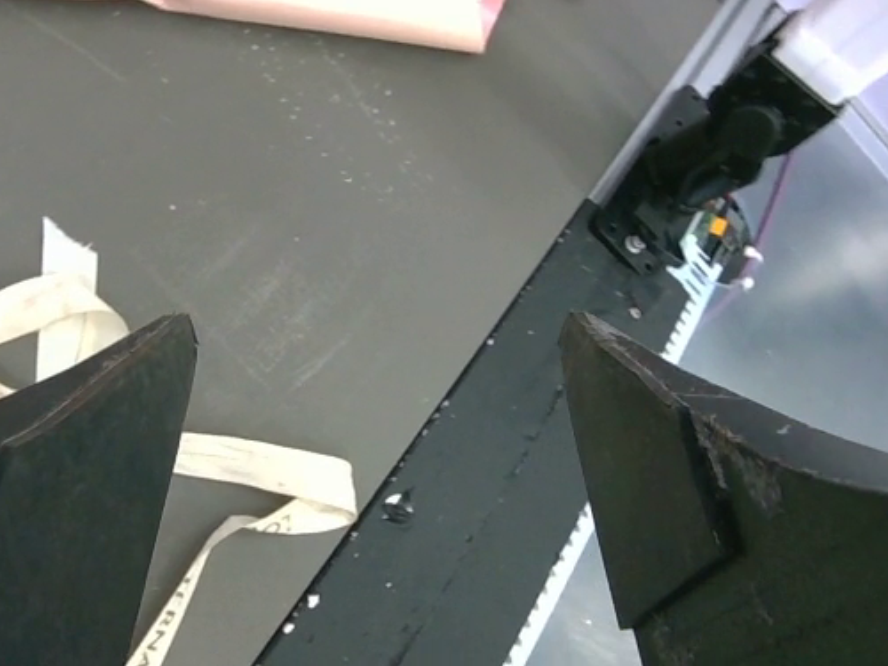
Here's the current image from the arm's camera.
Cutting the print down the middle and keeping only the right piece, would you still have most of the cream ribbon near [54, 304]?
no
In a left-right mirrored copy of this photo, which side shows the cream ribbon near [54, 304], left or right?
right
